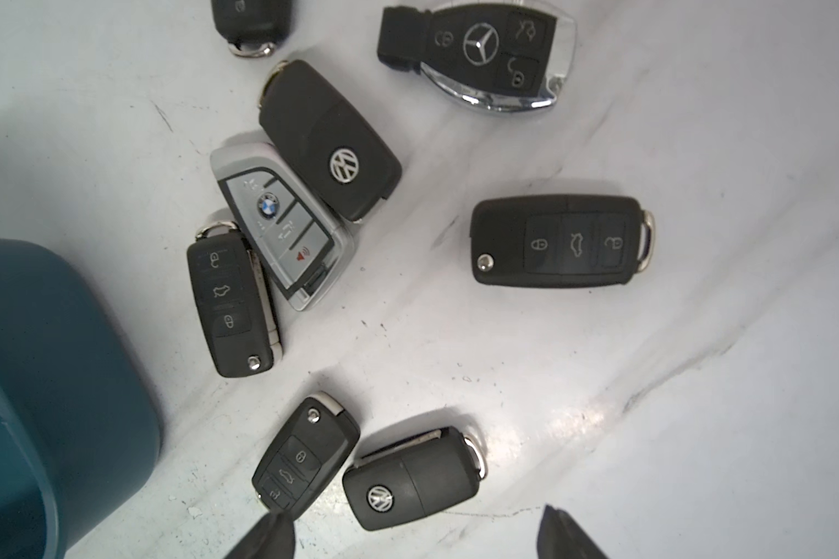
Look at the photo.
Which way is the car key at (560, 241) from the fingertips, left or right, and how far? 5.3 cm to the right.
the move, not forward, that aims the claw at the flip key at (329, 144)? 3.8 cm to the left / 8.0 cm up.
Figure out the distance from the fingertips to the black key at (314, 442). ~9.3 cm.
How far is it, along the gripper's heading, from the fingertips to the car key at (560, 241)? ~7.7 cm.
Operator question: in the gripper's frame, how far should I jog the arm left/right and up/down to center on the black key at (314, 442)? 5.0 cm to the left / 3.8 cm down.
